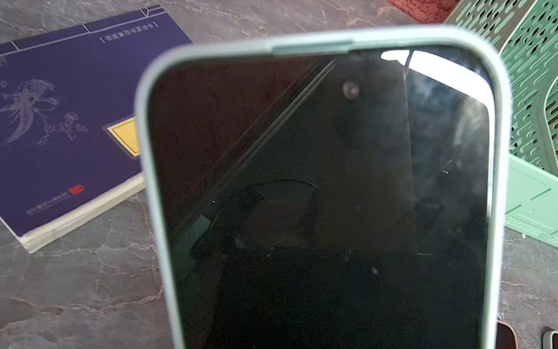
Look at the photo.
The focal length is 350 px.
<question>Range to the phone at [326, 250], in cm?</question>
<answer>7.7</answer>
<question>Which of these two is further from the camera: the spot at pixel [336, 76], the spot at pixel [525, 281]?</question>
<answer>spot at pixel [525, 281]</answer>
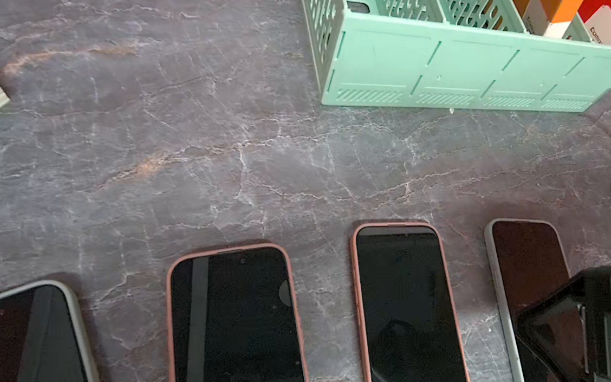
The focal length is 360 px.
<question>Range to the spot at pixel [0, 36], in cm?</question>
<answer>30.9</answer>
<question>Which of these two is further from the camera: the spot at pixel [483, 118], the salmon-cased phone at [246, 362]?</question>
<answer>spot at pixel [483, 118]</answer>
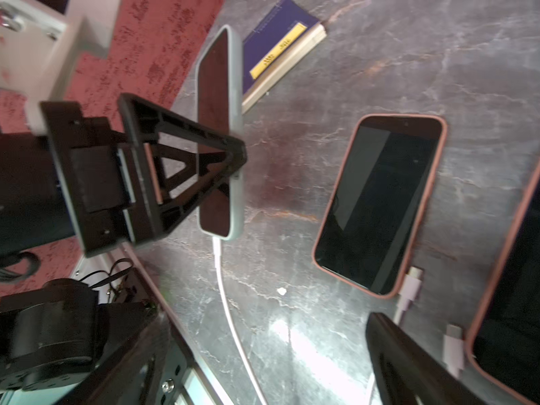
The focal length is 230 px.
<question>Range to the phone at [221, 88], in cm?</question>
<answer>18.2</answer>
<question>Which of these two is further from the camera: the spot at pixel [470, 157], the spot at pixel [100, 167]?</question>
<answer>spot at pixel [470, 157]</answer>
